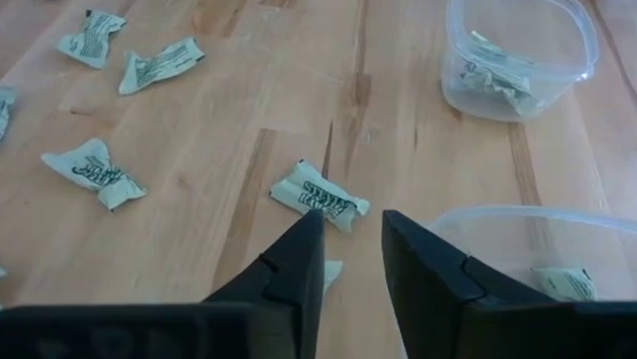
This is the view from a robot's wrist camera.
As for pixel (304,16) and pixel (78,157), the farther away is pixel (304,16).
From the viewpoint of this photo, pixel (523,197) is 22cm away.
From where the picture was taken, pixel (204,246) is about 20cm away.
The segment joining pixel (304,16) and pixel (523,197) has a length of 21cm.
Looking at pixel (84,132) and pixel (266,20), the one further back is pixel (266,20).
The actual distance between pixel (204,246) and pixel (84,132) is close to 11cm.
